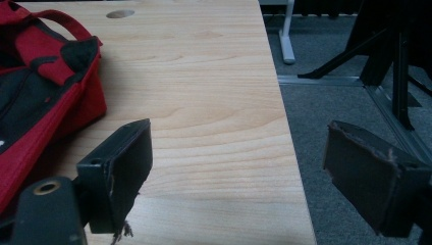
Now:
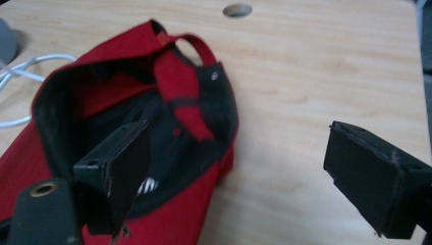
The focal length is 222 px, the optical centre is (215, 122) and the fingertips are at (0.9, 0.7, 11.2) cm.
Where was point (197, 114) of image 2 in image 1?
[62, 62]
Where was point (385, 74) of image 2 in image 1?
[242, 34]
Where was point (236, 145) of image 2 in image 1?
[115, 96]
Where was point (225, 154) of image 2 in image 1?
[84, 77]
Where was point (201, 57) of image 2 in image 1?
[74, 35]
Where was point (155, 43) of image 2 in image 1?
[11, 15]
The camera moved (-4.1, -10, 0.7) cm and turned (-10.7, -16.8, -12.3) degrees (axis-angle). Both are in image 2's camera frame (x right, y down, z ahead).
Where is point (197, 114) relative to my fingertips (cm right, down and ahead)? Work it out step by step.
Same point in image 1: (62, 62)
Lens distortion: small
With the camera's turn undone = (62, 62) rotated by (10.7, 16.8, 12.3) degrees = (155, 3)
Parallax in y = 3 - 114 = -111 px
Pixels from centre = 3 - 122 = -119 px
Depth = (focal length * move down - pixels from centre * move ahead) / parallax = (222 * (-10) - (-119) * 0.7) / (-111) = (-2220 - (-83.3)) / (-111) = -2136.7 / (-111) = 19.2 cm
Right of the camera = (x - centre x) * depth / focal length = (197 - 215) * 19.2 / 222 = -1.6 cm
Down from the camera = (y - centre y) * depth / focal length = (114 - 122) * 19.2 / 222 = -0.7 cm
From the fingertips = (right, down, depth) - fingertips = (-1.6, -0.7, 19.2) - (0.9, 0.7, 11.2) = (-2.5, -1.4, 8.0) cm
Between the fingers? no
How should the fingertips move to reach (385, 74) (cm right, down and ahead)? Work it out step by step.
Same point in image 1: (242, 34)
Lens distortion: small
With the camera's turn undone = (242, 34) rotated by (10.7, 16.8, 12.3) degrees = (347, -13)
Parallax in y = -13 - 74 = -87 px
Pixels from centre = -13 - 122 = -135 px
Depth = (focal length * move down - pixels from centre * move ahead) / parallax = (222 * (-10) - (-135) * 0.7) / (-87) = (-2220 - (-94.5)) / (-87) = -2125.5 / (-87) = 24.4 cm
Right of the camera ≈ 18.9 cm
Down from the camera ≈ -5.4 cm
From the fingertips = (right, down, depth) - fingertips = (18.9, -5.4, 24.4) - (0.9, 0.7, 11.2) = (18.0, -6.1, 13.2) cm
Between the fingers? no
